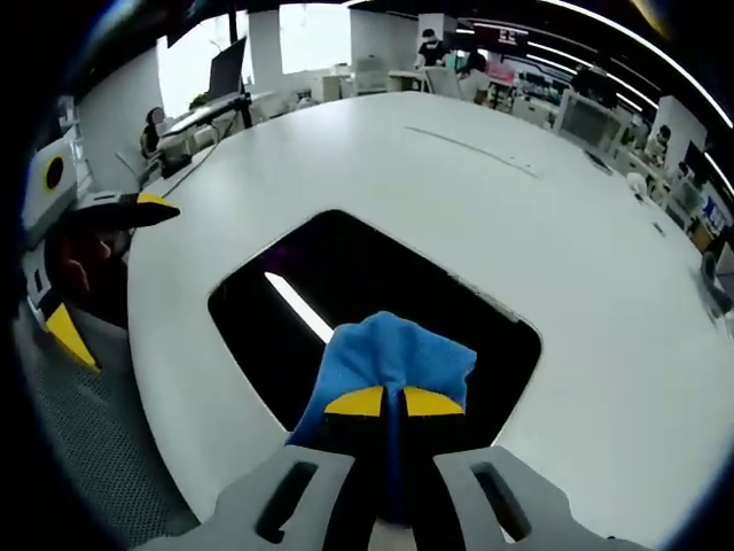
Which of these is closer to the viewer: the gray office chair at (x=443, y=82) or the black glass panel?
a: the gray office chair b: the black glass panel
b
